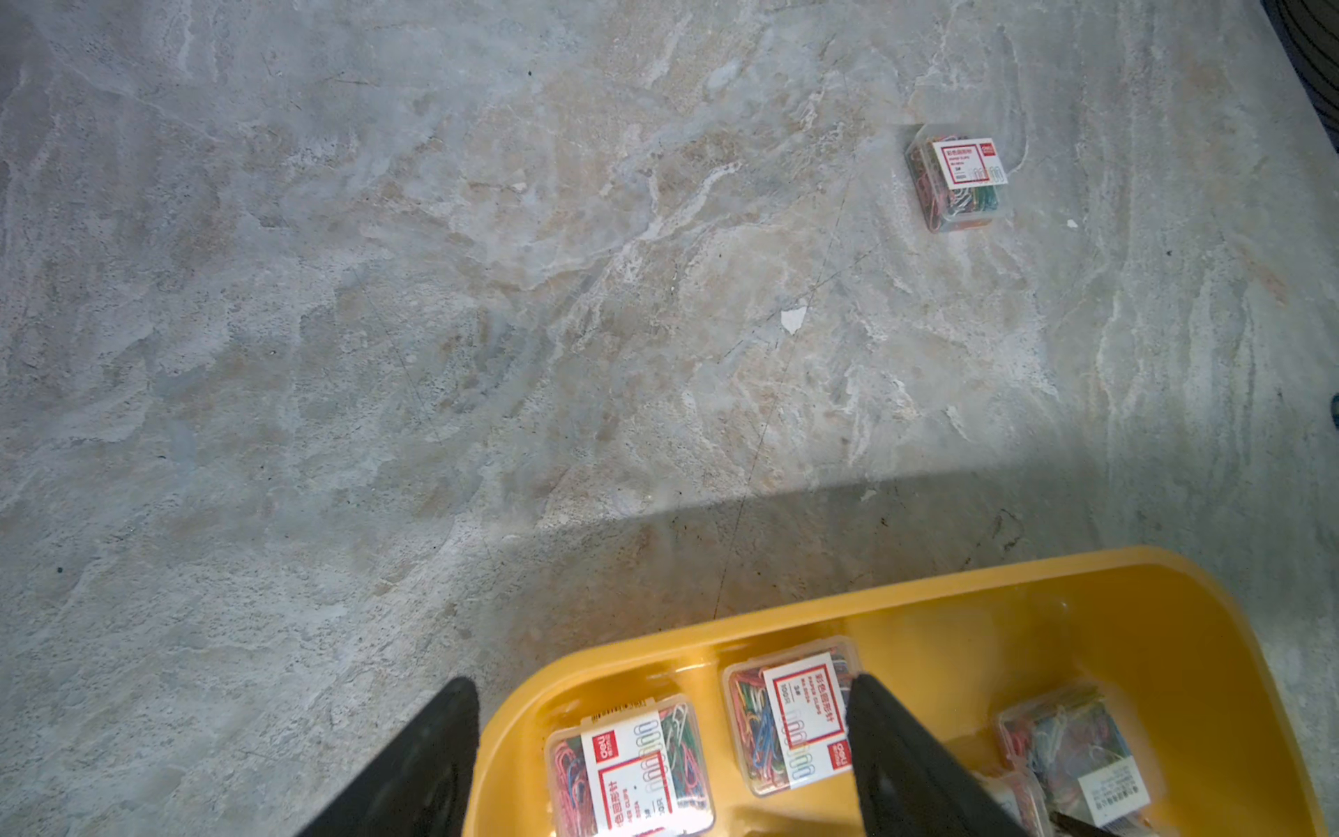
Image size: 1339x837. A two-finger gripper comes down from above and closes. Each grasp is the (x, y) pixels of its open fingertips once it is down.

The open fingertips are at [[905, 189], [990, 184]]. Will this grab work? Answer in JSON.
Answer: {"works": true}

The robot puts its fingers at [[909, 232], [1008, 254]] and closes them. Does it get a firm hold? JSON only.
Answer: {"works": false, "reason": "slips"}

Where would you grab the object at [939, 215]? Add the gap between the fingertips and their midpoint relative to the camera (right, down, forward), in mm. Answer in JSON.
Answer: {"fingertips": [[903, 143], [999, 223]], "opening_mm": 87, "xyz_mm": [210, -166, 339]}

